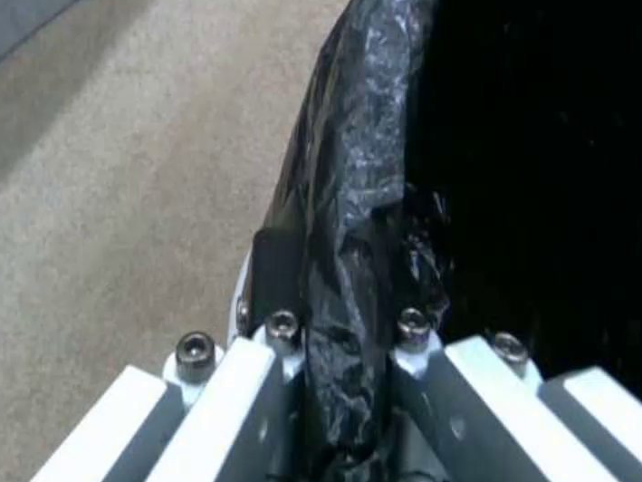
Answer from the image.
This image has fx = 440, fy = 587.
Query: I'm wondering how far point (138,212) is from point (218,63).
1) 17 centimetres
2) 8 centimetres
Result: 1)
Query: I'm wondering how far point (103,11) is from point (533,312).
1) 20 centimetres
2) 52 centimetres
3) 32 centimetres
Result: 2)
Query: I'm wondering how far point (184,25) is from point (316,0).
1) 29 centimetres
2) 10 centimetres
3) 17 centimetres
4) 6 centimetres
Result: 3)
